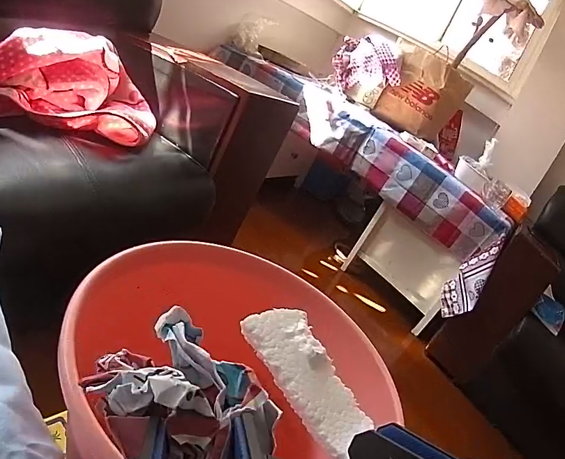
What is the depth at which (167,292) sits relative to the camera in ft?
1.015

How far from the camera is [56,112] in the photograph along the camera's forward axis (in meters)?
0.748

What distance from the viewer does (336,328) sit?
0.328 m

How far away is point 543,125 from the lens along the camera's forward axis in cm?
158.8

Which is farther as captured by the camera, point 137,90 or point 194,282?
point 137,90

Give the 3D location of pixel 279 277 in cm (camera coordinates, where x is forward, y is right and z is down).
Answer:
(33.9, -0.2, 3.8)

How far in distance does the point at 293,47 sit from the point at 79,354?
207.5 cm

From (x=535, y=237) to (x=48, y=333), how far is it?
58.67 inches

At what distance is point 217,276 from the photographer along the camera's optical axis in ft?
1.085

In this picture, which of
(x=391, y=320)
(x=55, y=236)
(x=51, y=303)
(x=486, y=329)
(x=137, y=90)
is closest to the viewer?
(x=55, y=236)

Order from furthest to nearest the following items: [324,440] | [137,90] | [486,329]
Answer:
[486,329]
[137,90]
[324,440]

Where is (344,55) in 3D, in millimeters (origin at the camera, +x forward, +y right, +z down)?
(1657, 272, -717)

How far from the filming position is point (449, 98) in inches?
64.85

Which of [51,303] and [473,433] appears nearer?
[51,303]

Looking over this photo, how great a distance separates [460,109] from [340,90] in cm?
61.8

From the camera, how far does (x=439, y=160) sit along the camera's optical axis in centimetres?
148.6

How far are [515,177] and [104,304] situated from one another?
185.2 centimetres

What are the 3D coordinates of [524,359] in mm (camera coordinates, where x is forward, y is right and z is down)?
(1157, 780, 352)

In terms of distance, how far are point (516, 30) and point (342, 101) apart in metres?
0.892

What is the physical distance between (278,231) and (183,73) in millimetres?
837

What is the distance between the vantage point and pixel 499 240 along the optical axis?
4.045 ft

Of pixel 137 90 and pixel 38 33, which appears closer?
pixel 38 33

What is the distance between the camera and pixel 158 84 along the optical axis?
3.108 feet
